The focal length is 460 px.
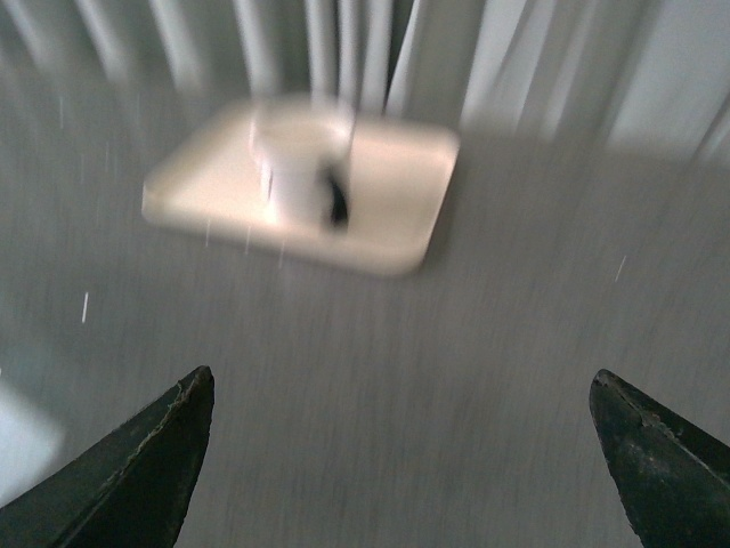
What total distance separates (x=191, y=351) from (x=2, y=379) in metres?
0.12

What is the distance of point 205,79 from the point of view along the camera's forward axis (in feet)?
1.66

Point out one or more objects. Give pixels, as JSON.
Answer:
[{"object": "plate", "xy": [394, 194]}]

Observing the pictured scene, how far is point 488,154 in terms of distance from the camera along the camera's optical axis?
1.395 feet

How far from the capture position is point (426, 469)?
0.26m

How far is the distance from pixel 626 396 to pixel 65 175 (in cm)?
47.8

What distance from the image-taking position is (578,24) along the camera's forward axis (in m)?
0.49

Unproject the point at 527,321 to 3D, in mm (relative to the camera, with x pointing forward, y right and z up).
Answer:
(317, 113, -29)

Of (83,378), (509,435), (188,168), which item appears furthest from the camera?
(188,168)

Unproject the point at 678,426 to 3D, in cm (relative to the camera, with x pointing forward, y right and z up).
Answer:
(7.9, 5.5, -2.6)

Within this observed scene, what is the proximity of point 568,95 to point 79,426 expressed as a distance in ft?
1.66

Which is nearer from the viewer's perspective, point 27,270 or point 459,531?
point 459,531

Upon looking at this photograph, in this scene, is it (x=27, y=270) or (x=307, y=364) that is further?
(x=27, y=270)

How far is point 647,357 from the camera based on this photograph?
0.30 metres

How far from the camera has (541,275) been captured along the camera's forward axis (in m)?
0.34

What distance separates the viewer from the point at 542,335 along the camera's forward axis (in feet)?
1.02

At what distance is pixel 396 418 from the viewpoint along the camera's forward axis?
0.899 feet

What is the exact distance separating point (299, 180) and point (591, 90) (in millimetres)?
321
